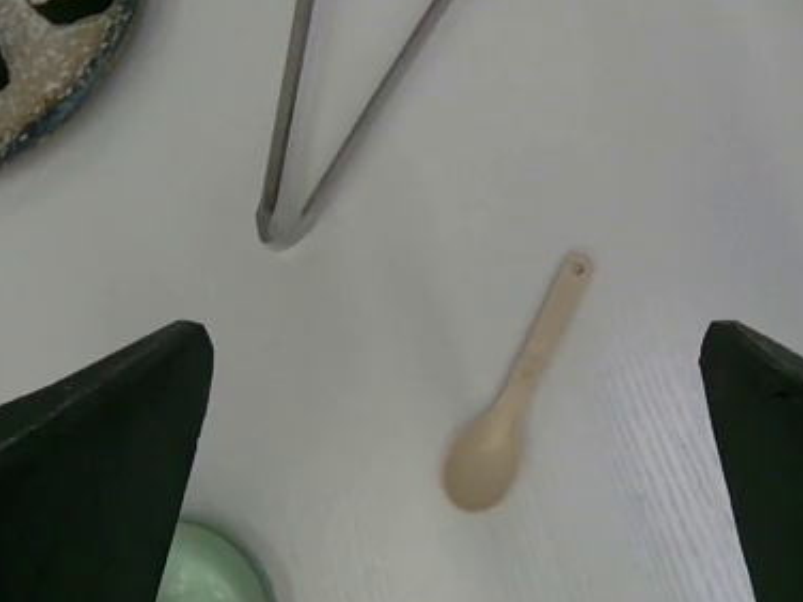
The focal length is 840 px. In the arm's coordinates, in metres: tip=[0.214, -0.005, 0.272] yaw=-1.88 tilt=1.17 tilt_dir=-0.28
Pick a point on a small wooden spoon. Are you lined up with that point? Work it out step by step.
Small wooden spoon: at (507, 410)
Spot straight below the gripper: (497, 423)
Gap right in the picture ≈ 0.004 m
Gap up in the picture ≈ 0.006 m
Picture right, in the arm's axes = (cos(yaw), sin(yaw)) = (cos(-1.88), sin(-1.88)) = (-0.304, -0.953)
Picture up, in the arm's axes = (-sin(yaw), cos(yaw)) = (0.953, -0.304)
Move = gap right * picture right + gap up * picture up = 0.004 * (-0.304, -0.953) + 0.006 * (0.953, -0.304) = (0.005, -0.006) m
New position = tip + move = (0.214, -0.005) + (0.005, -0.006) = (0.219, -0.011) m
Length of the move = sqrt(0.005^2 + (-0.006)^2) = 0.008 m
Lined up (within 0.02 m)? 0.008 < 0.02, so yes
